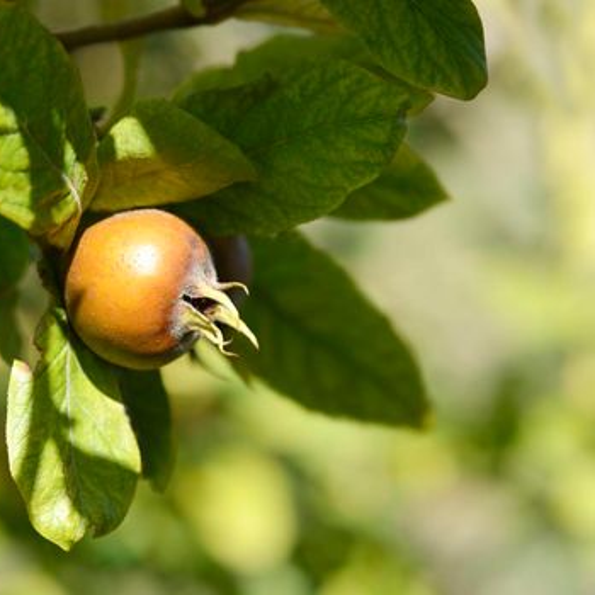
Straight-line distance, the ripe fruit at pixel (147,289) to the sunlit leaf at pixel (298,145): 0.045 metres.
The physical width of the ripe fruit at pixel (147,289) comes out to 0.032 metres.
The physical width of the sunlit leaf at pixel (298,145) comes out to 0.031 metres.
